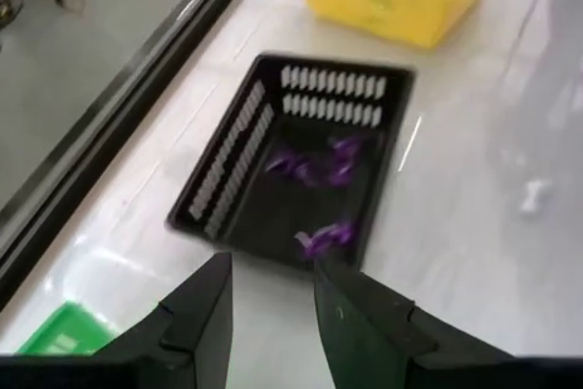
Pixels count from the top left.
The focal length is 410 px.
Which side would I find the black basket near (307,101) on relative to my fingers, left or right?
Right!
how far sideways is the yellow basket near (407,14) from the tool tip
From here, 4.9in right.
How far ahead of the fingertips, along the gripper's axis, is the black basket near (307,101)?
It's 8.7in.
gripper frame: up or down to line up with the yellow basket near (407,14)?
It's up in the gripper's frame.
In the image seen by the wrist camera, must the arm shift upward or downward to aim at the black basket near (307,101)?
Camera frame says up.
